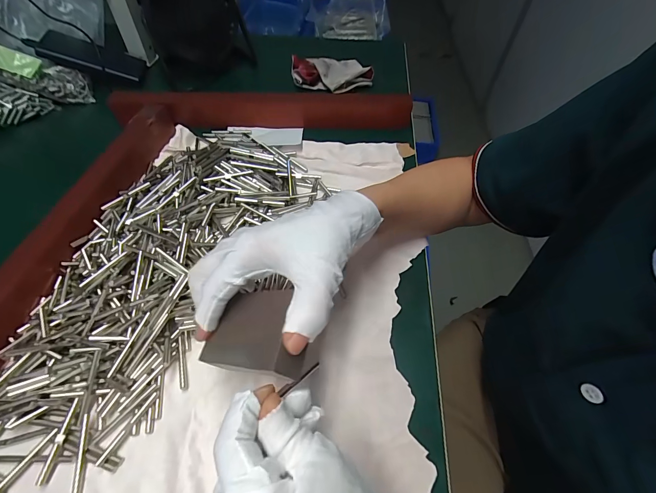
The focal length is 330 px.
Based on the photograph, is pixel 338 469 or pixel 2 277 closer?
pixel 338 469

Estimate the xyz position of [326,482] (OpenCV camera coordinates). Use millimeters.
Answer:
(-1, 109, 153)

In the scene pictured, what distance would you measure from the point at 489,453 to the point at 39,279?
1.474 ft

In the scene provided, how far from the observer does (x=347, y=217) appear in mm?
237

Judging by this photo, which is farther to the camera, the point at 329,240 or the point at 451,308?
the point at 451,308

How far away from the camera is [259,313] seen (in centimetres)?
21.4

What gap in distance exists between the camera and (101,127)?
0.513 metres

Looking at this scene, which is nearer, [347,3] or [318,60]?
[318,60]

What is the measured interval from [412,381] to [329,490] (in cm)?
13.2

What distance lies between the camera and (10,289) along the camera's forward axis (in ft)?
0.964

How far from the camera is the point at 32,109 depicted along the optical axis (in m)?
0.452

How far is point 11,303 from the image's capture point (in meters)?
0.287

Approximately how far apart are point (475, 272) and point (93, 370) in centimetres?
113.1

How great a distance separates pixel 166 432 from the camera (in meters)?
0.242

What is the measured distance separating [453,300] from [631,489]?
104.6 centimetres

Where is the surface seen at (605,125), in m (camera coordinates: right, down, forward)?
(0.180, -0.079, 0.215)

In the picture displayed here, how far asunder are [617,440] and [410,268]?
0.624 ft

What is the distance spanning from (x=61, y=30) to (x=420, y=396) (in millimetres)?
683

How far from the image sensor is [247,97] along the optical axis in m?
0.425

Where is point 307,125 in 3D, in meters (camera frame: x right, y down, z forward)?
(-0.028, -0.167, 0.455)

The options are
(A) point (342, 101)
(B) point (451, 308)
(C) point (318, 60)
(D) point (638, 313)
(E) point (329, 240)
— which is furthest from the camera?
(B) point (451, 308)

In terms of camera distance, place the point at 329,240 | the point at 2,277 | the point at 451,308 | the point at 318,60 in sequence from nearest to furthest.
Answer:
1. the point at 329,240
2. the point at 2,277
3. the point at 318,60
4. the point at 451,308

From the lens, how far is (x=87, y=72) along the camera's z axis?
479 millimetres
